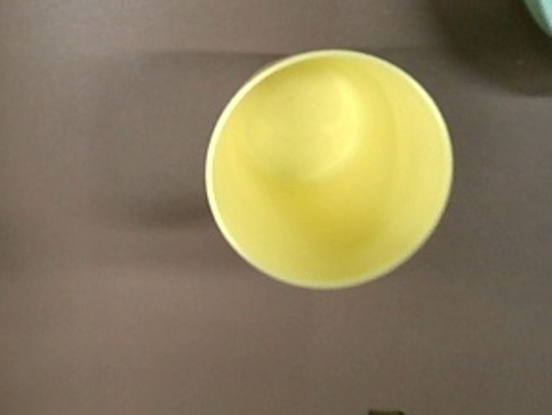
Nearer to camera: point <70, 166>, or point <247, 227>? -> point <247, 227>
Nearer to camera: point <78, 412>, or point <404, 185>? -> point <404, 185>
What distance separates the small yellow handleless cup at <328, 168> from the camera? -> 31.4 cm
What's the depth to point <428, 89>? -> 31.0 cm
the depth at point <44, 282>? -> 32.0 cm
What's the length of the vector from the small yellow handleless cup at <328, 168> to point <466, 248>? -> 7.3 cm
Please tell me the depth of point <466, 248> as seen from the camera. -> 33.3 cm
